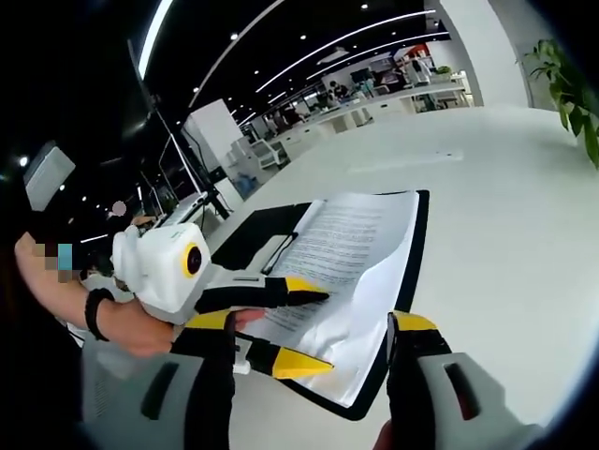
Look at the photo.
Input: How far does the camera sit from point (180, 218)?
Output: 0.530 m
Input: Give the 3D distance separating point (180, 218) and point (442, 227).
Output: 0.653 m
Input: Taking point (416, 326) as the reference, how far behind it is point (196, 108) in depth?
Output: 3.581 m
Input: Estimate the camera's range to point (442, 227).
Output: 0.200 m
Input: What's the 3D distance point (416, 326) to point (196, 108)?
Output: 5.487 m
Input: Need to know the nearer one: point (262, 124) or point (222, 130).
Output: point (222, 130)
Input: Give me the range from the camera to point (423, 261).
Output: 0.182 m
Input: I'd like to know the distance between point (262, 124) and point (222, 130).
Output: 1.239 m
